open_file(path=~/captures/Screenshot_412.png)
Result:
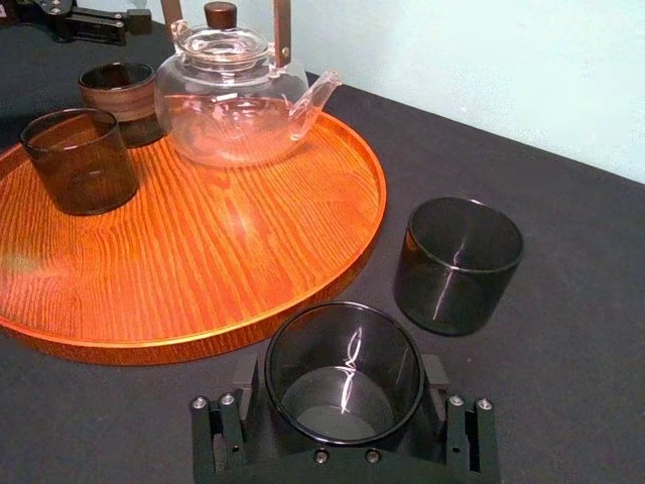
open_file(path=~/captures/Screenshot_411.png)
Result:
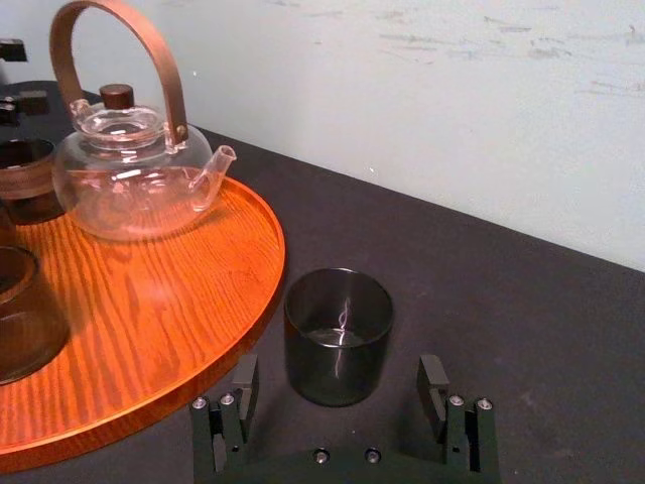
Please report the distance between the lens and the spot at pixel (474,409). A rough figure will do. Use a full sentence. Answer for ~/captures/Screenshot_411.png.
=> Looking through the camera, the spot at pixel (474,409) is about 148 mm away.
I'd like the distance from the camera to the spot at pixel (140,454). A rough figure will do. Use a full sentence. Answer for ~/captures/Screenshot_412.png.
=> Relative to the camera, the spot at pixel (140,454) sits at a depth of 190 mm.
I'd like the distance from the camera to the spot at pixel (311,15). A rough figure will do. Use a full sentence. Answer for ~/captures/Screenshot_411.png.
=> The camera sees the spot at pixel (311,15) at a depth of 434 mm.
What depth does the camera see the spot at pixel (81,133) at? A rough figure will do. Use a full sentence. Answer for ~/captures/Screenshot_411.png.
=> From the look of it, the spot at pixel (81,133) is 340 mm from the camera.
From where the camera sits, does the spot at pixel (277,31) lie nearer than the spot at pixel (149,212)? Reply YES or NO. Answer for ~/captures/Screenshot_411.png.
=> NO
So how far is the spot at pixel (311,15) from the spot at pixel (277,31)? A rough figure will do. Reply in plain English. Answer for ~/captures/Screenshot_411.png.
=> Straight-line distance, the spot at pixel (311,15) to the spot at pixel (277,31): 54 mm.
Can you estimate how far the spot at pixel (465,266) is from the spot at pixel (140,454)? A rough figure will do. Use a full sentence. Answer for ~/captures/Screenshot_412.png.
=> A straight line from the spot at pixel (140,454) to the spot at pixel (465,266) would be 225 mm long.
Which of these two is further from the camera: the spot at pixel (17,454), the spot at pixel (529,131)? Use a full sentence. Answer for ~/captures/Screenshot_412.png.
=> Of the spot at pixel (17,454) and the spot at pixel (529,131), the one with the larger depth is the spot at pixel (529,131).
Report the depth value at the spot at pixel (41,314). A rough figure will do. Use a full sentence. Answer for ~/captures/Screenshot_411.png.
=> Looking through the camera, the spot at pixel (41,314) is about 246 mm away.
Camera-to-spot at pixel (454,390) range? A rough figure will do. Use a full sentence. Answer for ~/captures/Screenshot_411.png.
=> The scene depth at the spot at pixel (454,390) is 263 mm.
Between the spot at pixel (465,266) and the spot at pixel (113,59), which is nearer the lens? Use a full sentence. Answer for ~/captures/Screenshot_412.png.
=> The nearer to the camera, of the spot at pixel (113,59) and the spot at pixel (465,266), is the spot at pixel (465,266).
